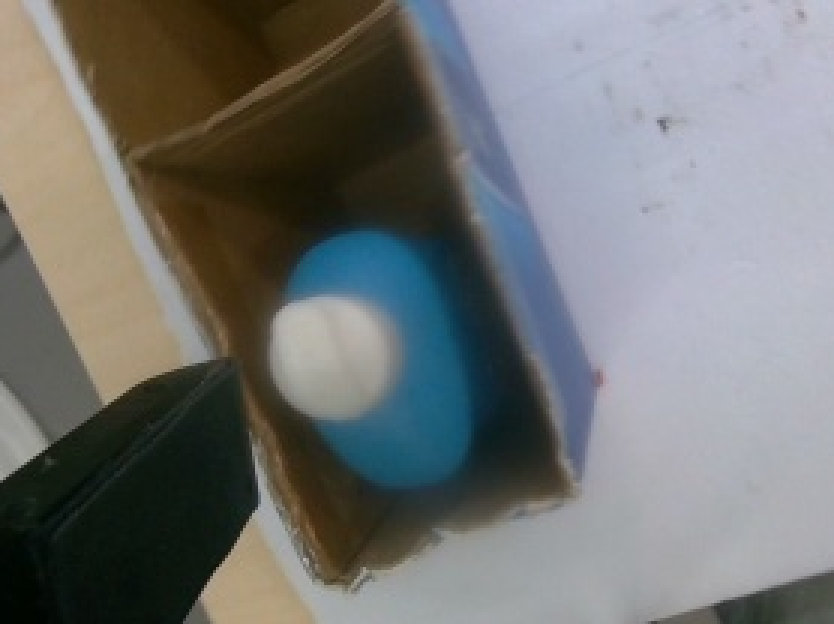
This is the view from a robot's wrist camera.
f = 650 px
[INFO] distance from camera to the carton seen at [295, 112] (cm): 22
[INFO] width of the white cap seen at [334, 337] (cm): 3
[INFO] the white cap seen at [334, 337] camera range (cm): 16
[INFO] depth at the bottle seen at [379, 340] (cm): 17
